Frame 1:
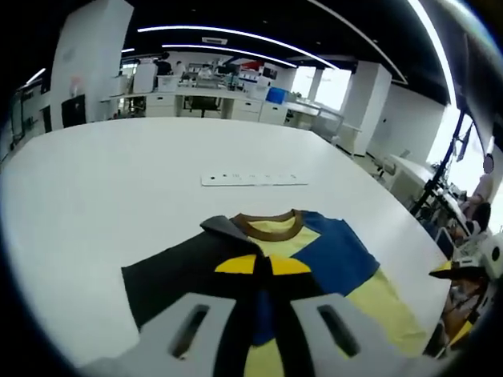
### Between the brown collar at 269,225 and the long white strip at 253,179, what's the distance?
A straight line from the brown collar at 269,225 to the long white strip at 253,179 would be 0.16 m long.

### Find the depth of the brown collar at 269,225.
The brown collar at 269,225 has a depth from the camera of 0.31 m.

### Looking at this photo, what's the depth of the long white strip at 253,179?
Relative to the camera, the long white strip at 253,179 sits at a depth of 0.43 m.

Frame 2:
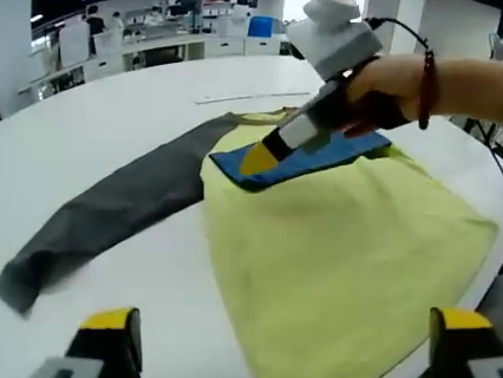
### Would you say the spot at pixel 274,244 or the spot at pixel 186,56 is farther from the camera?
Comparing the spot at pixel 274,244 with the spot at pixel 186,56, the object at greater depth is the spot at pixel 186,56.

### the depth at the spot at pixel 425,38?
The range from the camera to the spot at pixel 425,38 is 3.28 m.

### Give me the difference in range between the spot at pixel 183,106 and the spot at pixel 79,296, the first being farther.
The spot at pixel 183,106 is more remote from the camera than the spot at pixel 79,296 by 0.35 m.

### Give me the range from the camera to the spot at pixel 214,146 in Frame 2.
Along the camera's viewing axis, the spot at pixel 214,146 in Frame 2 is 0.36 m out.

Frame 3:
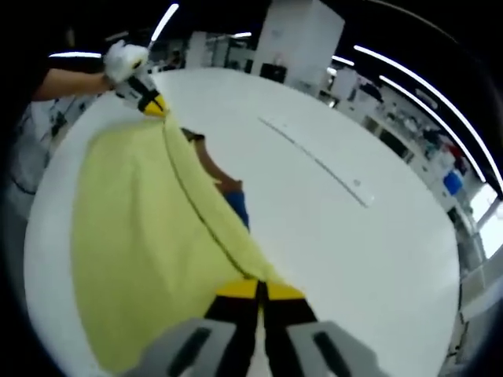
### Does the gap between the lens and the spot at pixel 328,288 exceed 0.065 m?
Yes

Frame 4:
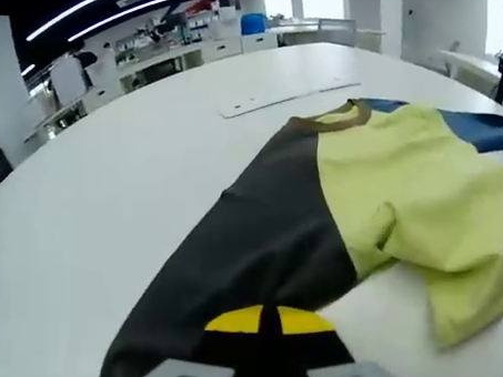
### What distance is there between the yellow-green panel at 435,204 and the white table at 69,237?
The real-world distance between the yellow-green panel at 435,204 and the white table at 69,237 is approximately 0.36 m.

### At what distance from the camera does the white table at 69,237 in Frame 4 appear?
Measured from the camera, the white table at 69,237 in Frame 4 is 0.22 m away.

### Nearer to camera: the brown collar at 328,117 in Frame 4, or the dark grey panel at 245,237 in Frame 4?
When the brown collar at 328,117 in Frame 4 and the dark grey panel at 245,237 in Frame 4 are compared by distance to the camera, the closer is the dark grey panel.

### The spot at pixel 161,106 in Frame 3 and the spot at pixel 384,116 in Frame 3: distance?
The straight-line distance between the spot at pixel 161,106 in Frame 3 and the spot at pixel 384,116 in Frame 3 is 5.04 m.

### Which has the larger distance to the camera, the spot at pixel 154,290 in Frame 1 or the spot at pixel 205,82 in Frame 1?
For the spot at pixel 154,290 in Frame 1 versus the spot at pixel 205,82 in Frame 1, the deeper object is the spot at pixel 205,82 in Frame 1.

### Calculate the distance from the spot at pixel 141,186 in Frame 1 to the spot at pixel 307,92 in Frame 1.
Between the spot at pixel 141,186 in Frame 1 and the spot at pixel 307,92 in Frame 1, the distance is 6.96 m.

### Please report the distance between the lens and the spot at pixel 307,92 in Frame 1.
The range from the camera to the spot at pixel 307,92 in Frame 1 is 5.63 m.

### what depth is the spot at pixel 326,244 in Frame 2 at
From where the picture was taken, the spot at pixel 326,244 in Frame 2 is about 0.23 m away.

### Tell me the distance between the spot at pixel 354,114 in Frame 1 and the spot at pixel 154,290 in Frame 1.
The vector from the spot at pixel 354,114 in Frame 1 to the spot at pixel 154,290 in Frame 1 has a length of 4.81 m.

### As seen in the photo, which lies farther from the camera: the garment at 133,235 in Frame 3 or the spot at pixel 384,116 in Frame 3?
Measured from the camera, the farther of the garment at 133,235 in Frame 3 and the spot at pixel 384,116 in Frame 3 is the spot at pixel 384,116 in Frame 3.

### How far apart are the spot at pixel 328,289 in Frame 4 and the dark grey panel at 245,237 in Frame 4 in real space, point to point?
From the spot at pixel 328,289 in Frame 4 to the dark grey panel at 245,237 in Frame 4 it is 0.07 m.

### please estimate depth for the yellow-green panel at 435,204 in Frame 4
The distance between the lens and the yellow-green panel at 435,204 in Frame 4 is 0.12 m.

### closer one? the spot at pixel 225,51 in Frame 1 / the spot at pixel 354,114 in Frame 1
Out of the spot at pixel 225,51 in Frame 1 and the spot at pixel 354,114 in Frame 1, closest to the camera is the spot at pixel 354,114 in Frame 1.

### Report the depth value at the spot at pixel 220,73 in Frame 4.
Measured from the camera, the spot at pixel 220,73 in Frame 4 is 0.64 m away.

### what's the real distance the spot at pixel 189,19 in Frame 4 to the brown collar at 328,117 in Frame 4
The segment joining the spot at pixel 189,19 in Frame 4 and the brown collar at 328,117 in Frame 4 has a length of 6.36 m.

